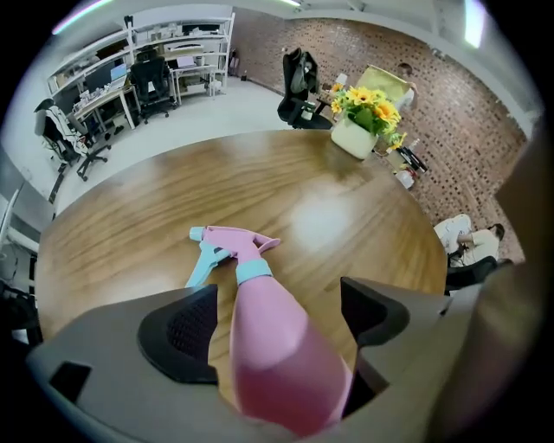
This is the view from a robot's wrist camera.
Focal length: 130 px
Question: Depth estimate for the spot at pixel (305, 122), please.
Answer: 117 cm.

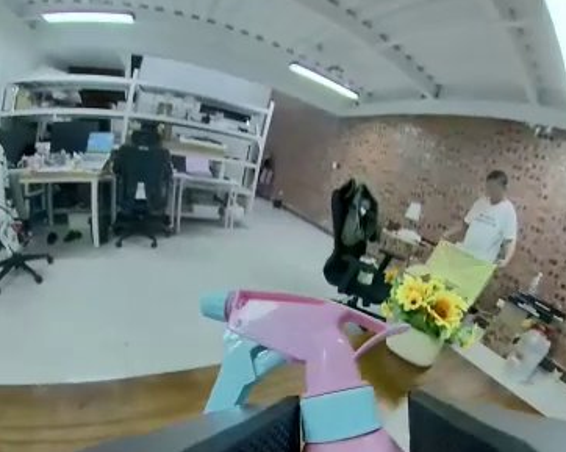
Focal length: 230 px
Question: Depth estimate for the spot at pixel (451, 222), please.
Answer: 258 cm.

